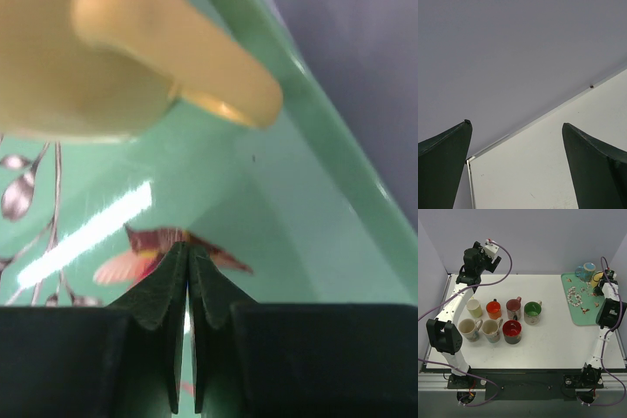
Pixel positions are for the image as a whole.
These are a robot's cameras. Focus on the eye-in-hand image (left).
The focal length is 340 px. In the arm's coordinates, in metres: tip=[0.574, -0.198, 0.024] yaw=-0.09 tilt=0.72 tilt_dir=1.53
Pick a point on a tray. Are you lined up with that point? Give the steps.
Tray: pixel (326, 174)
Where the gripper would land if lowered straight down: (188, 247)
Offset right in the picture ≈ 0.060 m
Offset up in the picture ≈ 0.035 m
Picture right, in the arm's axes = (cos(yaw), sin(yaw)) = (cos(-0.09), sin(-0.09)) = (0.996, -0.090)
Picture up, in the arm's axes = (-sin(yaw), cos(yaw)) = (0.090, 0.996)
Move = offset right × picture right + offset up × picture up = 0.060 × (0.996, -0.090) + 0.035 × (0.090, 0.996) = (0.063, 0.029) m
New position = tip + move = (0.574, -0.198) + (0.063, 0.029) = (0.637, -0.169) m
Length of the move = √(0.063² + 0.029²) = 0.069 m
Lined up (within 0.02 m)? 0.069 ≥ 0.02, so no
